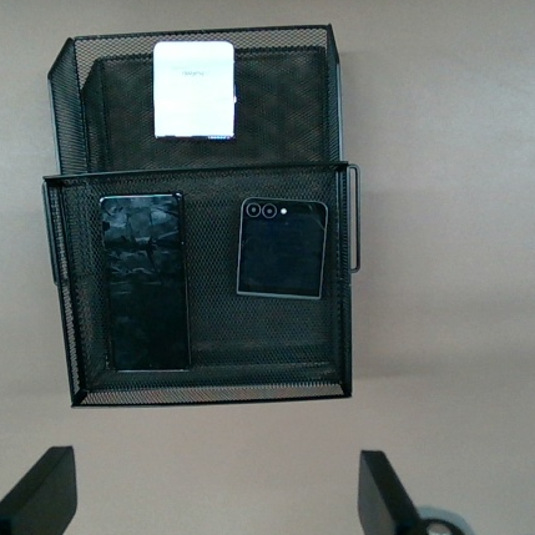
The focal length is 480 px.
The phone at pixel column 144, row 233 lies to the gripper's left.
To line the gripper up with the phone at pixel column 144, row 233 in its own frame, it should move 82 mm left and 75 mm up.
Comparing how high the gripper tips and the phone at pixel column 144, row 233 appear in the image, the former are lower.
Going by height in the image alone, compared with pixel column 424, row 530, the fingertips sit higher.
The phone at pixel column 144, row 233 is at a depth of 421 mm.
